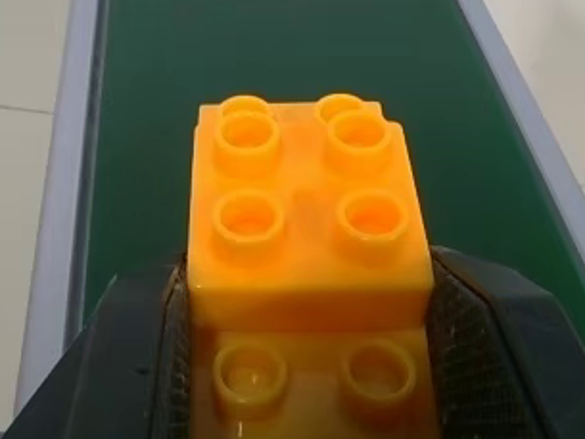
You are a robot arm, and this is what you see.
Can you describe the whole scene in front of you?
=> Yellow-orange toy bricks with raised studs sit between my dark gripper fingers. Beneath them is a dark green surface with grey edges running along both sides. A pale floor is visible beyond the edges.
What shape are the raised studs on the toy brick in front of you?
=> Round, hollow cylinders
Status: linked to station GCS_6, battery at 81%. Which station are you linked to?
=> GCS_6
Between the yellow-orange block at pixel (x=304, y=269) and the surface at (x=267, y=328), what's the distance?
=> about 1.0 centimetres
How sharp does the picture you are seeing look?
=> Slightly soft and low-resolution
